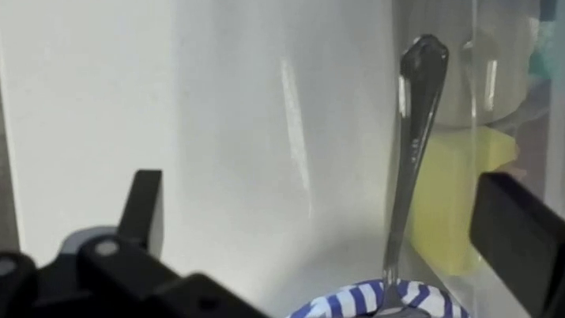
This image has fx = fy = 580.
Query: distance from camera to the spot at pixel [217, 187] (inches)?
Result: 9.9 inches
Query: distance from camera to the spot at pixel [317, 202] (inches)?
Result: 10.8 inches
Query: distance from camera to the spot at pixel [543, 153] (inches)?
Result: 12.3 inches
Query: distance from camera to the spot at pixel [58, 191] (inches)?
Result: 8.8 inches
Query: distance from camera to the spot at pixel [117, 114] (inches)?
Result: 8.8 inches
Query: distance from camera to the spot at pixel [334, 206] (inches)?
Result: 11.0 inches
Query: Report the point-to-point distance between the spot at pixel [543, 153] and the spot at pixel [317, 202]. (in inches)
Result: 4.8 inches
